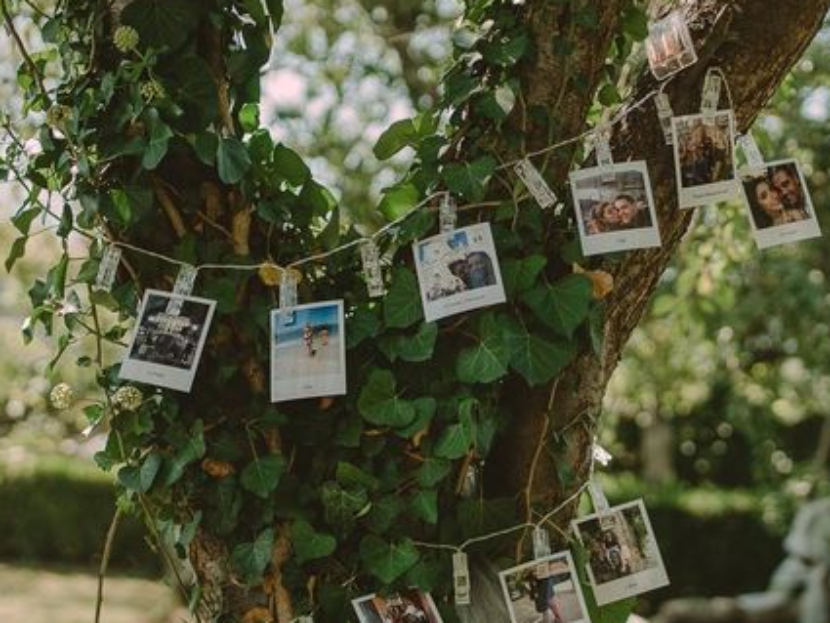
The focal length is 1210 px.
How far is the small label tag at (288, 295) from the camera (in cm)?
190.8
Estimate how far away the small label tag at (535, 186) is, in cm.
188.3
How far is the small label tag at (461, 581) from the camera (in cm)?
192.3
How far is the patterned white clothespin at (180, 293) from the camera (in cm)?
187.0
